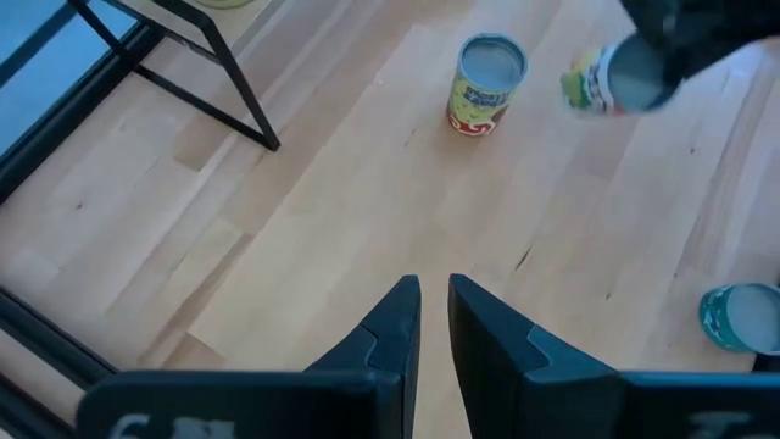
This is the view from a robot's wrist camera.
From the fingertips, how far forward (along the gripper axis) is the black frame rail located at (207, 26)? Say it as you would aloud.
=> Nineteen centimetres.
what correction lines the end effector up with the green can located at (740, 305)? horizontal and vertical
Say it as you would aloud.
=> Right: thirty centimetres, down: fourteen centimetres.
How far above or below the gripper's pointing line is the yellow-green can located at (491, 71) in the wrist camera image? Say it as you would aloud.
=> Up: six centimetres.
If the gripper were to line up with the black frame rail located at (207, 26), would it shift left or right?
=> Left.
Check the wrist cam and decide if the hand goes up or down to aim at the black frame rail located at (207, 26).
=> Up.
